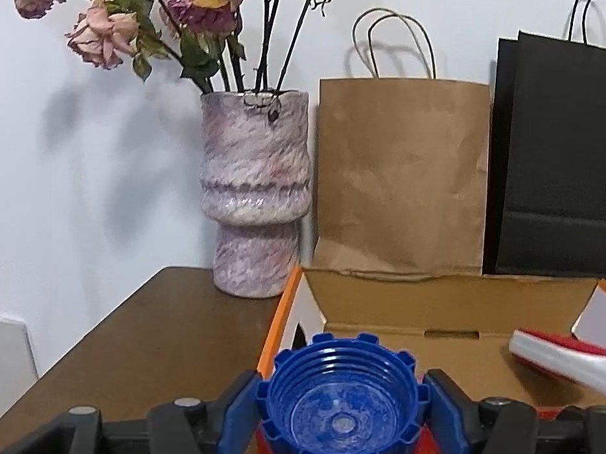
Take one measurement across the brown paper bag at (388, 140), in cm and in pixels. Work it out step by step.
Actual span ≈ 20.3 cm
Endpoints: (317, 138), (487, 144)
Span in pixels = √((487 − 317)² + (144 − 138)²) = 170 px
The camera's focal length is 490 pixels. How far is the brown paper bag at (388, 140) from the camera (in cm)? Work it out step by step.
Depth = focal length × actual span / span in pixels = 490 × 20.3 / 170 = 58.5 cm
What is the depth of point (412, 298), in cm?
48.4
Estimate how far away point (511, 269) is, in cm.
52.0
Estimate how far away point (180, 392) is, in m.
0.382
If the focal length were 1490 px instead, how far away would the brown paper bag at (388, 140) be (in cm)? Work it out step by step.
Depth = focal length × actual span / span in pixels = 1490 × 20.3 / 170 = 177.9 cm
